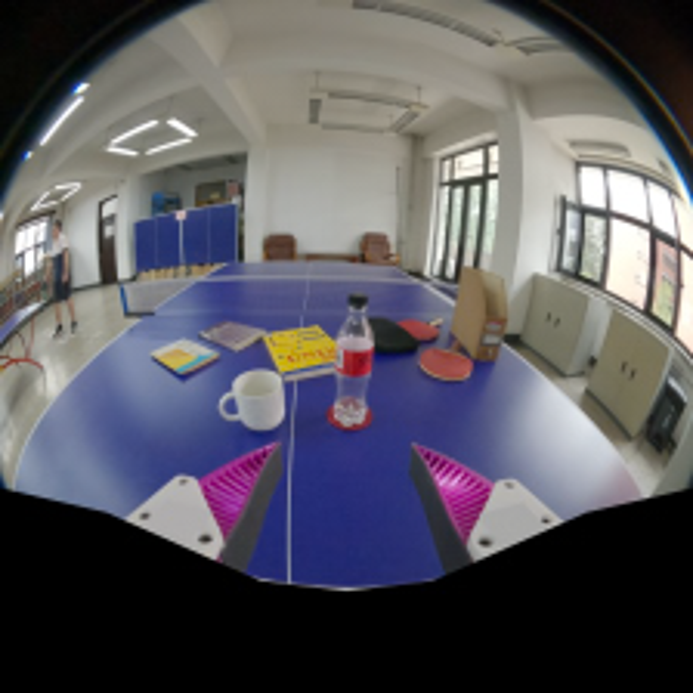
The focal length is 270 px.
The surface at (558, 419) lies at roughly 0.50 m from the camera.
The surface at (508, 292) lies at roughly 2.75 m from the camera.
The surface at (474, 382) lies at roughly 0.66 m from the camera.
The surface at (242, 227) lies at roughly 5.62 m from the camera.
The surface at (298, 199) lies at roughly 5.59 m from the camera.
